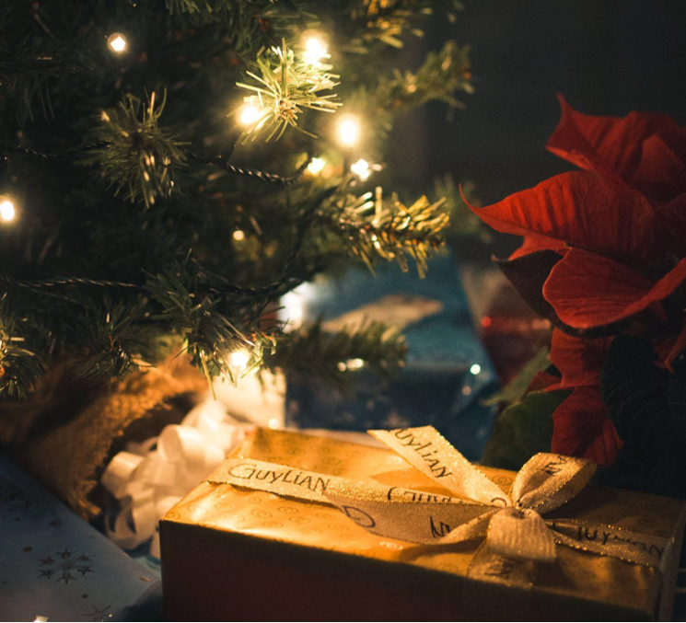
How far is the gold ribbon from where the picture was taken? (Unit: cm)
It's 42.6 centimetres away.
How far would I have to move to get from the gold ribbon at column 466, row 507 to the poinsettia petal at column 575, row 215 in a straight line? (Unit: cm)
That's roughly 13.2 centimetres.
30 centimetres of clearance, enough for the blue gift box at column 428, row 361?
Yes
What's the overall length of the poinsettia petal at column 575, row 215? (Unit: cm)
About 7.9 centimetres.
